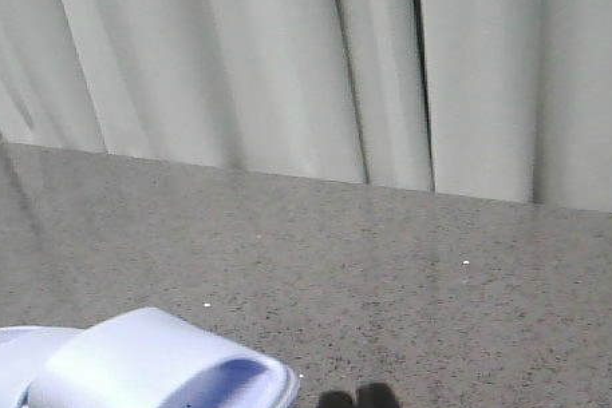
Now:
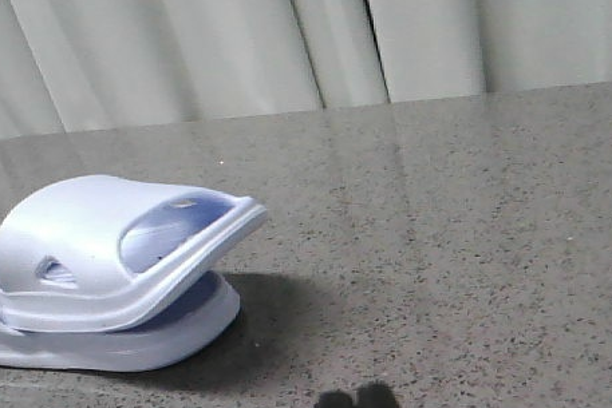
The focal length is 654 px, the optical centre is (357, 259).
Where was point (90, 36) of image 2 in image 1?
[144, 73]
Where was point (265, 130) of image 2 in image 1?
[306, 199]
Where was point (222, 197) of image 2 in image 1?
[259, 362]
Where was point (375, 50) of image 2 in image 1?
[427, 137]
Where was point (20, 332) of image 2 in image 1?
out of view
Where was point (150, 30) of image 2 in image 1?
[204, 77]
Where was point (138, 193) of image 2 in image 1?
[177, 350]
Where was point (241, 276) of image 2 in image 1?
hidden
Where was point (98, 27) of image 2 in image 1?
[153, 66]
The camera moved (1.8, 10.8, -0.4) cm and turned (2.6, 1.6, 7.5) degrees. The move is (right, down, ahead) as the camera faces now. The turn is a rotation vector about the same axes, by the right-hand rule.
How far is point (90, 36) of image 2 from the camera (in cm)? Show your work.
Match in image 1: (144, 73)
Lens distortion: small
Without the rotation = (144, 73) rotated by (-2.6, -1.6, -7.5) degrees = (105, 133)
Parallax in y = 133 - 36 = 97 px
Pixels from centre = 133 - 259 = -126 px
Depth = (focal length × move down - pixels from centre × move ahead) / parallax = (654 × 10.8 - (-126) × (-0.4)) / 97 = (7063.2 - 50.4) / 97 = 7012.8 / 97 = 72.3 cm
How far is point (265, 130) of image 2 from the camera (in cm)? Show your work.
Match in image 1: (306, 199)
Lens distortion: small
Without the rotation = (306, 199) rotated by (-2.6, -1.6, -7.5) degrees = (282, 237)
Parallax in y = 237 - 130 = 107 px
Pixels from centre = 237 - 259 = -22 px
Depth = (focal length × move down - pixels from centre × move ahead) / parallax = (654 × 10.8 - (-22) × (-0.4)) / 107 = (7063.2 - 8.8) / 107 = 7054.4 / 107 = 65.9 cm
